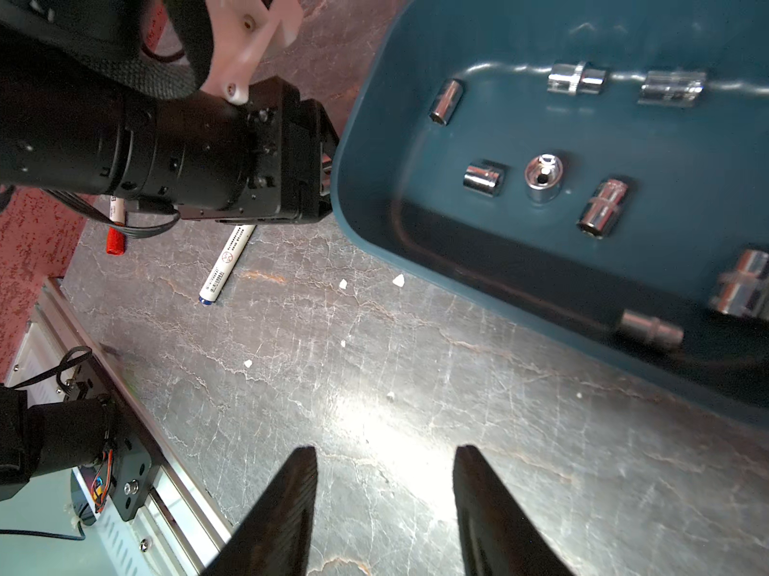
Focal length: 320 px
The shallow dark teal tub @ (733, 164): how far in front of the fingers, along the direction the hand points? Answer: The shallow dark teal tub @ (733, 164) is 109 mm ahead.
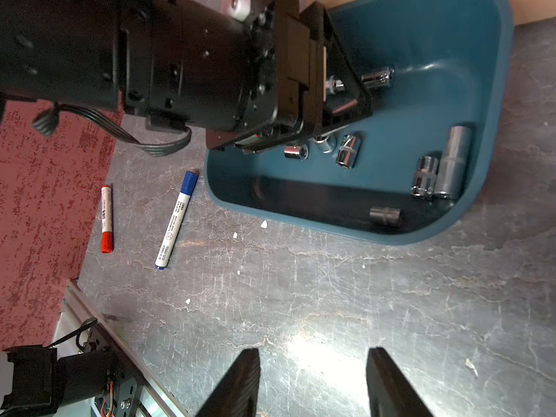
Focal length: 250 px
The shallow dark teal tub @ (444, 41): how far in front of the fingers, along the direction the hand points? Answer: The shallow dark teal tub @ (444, 41) is 166 mm ahead.
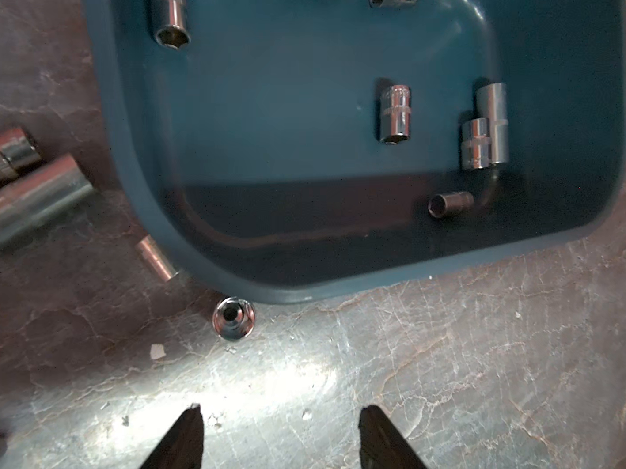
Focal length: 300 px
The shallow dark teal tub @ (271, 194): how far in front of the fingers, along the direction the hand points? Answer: The shallow dark teal tub @ (271, 194) is 89 mm ahead.
